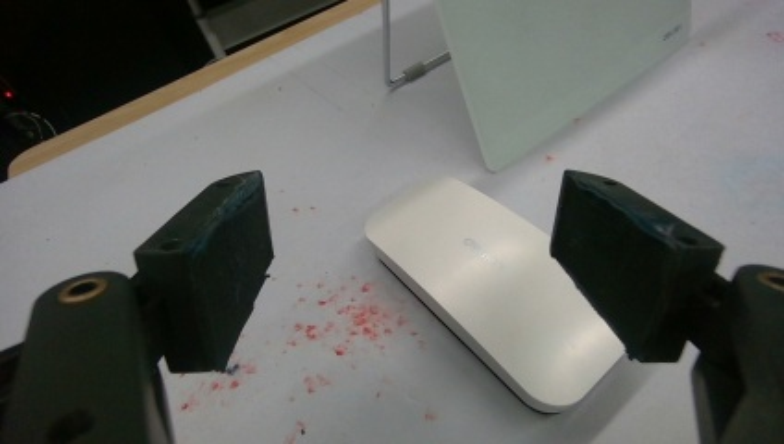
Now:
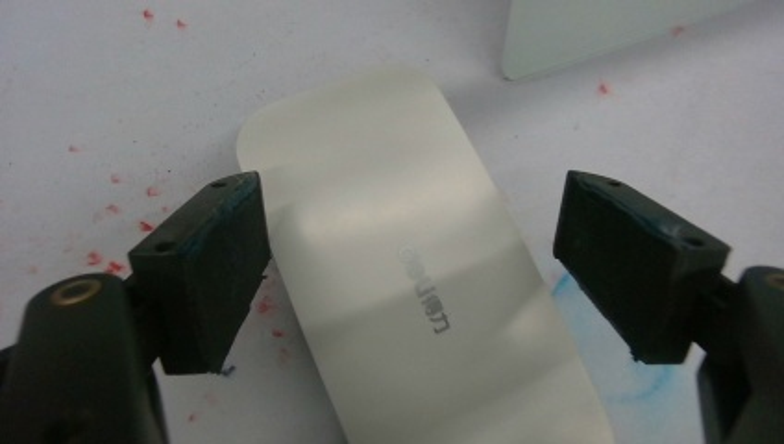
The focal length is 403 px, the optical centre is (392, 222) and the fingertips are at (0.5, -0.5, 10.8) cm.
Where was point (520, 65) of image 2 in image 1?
[497, 159]
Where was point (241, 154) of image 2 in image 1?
[371, 236]
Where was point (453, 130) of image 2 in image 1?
[479, 196]
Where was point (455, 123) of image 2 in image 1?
[478, 193]
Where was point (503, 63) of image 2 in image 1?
[486, 162]
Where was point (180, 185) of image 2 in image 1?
[334, 278]
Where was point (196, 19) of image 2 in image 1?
[320, 203]
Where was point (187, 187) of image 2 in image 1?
[338, 278]
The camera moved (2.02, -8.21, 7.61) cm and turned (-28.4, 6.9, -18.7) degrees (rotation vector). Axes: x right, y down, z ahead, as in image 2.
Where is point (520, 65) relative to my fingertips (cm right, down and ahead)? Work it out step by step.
In image 1: (497, 159)
Lens distortion: small
Without the rotation = (497, 159) rotated by (28.4, -6.9, 18.7) degrees = (516, -34)
Disparity in y = -34 − 65 = -99 px
Pixels from centre = -34 − 222 = -256 px
Depth = (focal length × move down − pixels from centre × move ahead) ÷ disparity = (403 × (-8.21) − (-256) × 7.61) ÷ (-99) = (-3308.63 − (-1948.16)) ÷ (-99) = -1360.47 ÷ (-99) = 13.7 cm
Right of the camera = (x − centre x) × depth ÷ focal length = (520 − 392) × 13.7 ÷ 403 = 4.4 cm
Down from the camera = (y − centre y) × depth ÷ focal length = (65 − 222) × 13.7 ÷ 403 = -5.3 cm
Offset = (right, down, depth) − fingertips = (4.4, -5.3, 13.7) − (0.5, -0.5, 10.8) = (3.9, -4.8, 2.9) cm
Is that point where the fingertips would close? no
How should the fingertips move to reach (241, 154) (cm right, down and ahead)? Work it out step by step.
In image 1: (371, 236)
Lens distortion: small
Without the rotation = (371, 236) rotated by (28.4, -6.9, 18.7) degrees = (348, 6)
Disparity in y = 6 − 154 = -148 px
Pixels from centre = 6 − 222 = -216 px
Depth = (focal length × move down − pixels from centre × move ahead) ÷ disparity = (403 × (-8.21) − (-216) × 7.61) ÷ (-148) = (-3308.63 − (-1643.76)) ÷ (-148) = -1664.87 ÷ (-148) = 11.2 cm
Right of the camera = (x − centre x) × depth ÷ focal length = (241 − 392) × 11.2 ÷ 403 = -4.2 cm
Down from the camera = (y − centre y) × depth ÷ focal length = (154 − 222) × 11.2 ÷ 403 = -1.9 cm
Offset = (right, down, depth) − fingertips = (-4.2, -1.9, 11.2) − (0.5, -0.5, 10.8) = (-4.7, -1.4, 0.4) cm
Is that point where the fingertips would close? maybe
